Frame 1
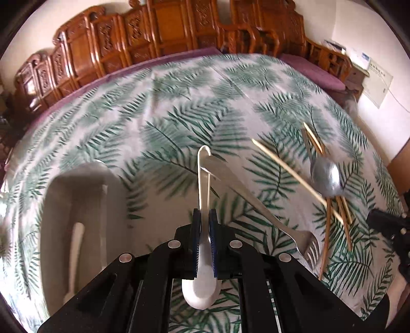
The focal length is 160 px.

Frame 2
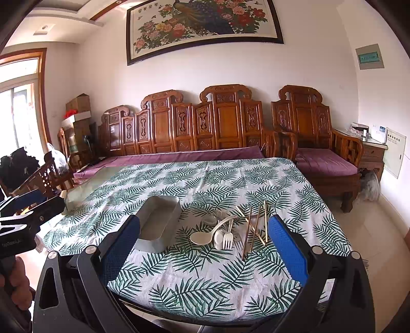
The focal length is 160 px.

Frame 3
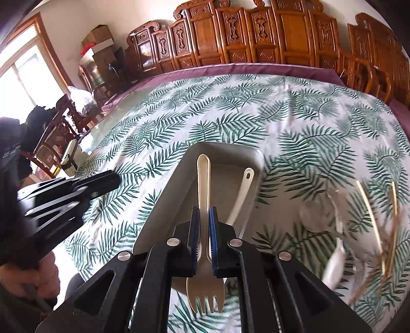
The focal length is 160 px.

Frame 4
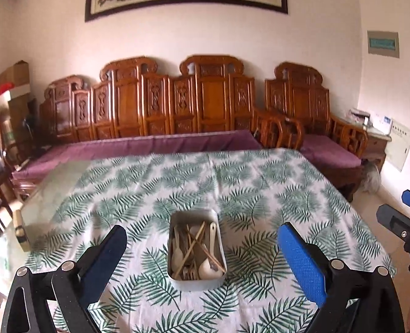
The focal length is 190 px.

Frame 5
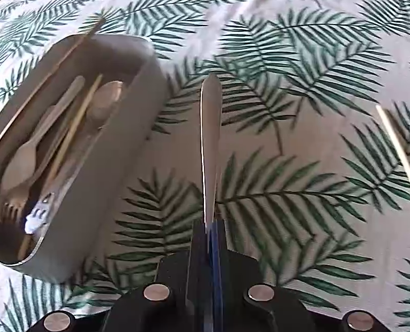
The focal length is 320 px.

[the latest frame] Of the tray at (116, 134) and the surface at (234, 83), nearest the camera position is the tray at (116, 134).
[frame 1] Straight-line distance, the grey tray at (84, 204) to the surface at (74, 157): 0.13 m.
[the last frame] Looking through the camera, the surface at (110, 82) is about 0.29 m away.
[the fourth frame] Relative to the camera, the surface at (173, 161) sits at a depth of 0.85 m.
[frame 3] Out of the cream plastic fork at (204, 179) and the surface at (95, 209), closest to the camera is the cream plastic fork at (204, 179).
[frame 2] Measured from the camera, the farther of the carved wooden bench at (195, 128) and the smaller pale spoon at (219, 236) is the carved wooden bench.
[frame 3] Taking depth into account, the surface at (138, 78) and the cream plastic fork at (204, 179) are 1.91 m apart.
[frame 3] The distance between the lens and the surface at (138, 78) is 1.49 m.
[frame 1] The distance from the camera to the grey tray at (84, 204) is 0.17 m.
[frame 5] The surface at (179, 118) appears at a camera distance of 0.27 m.
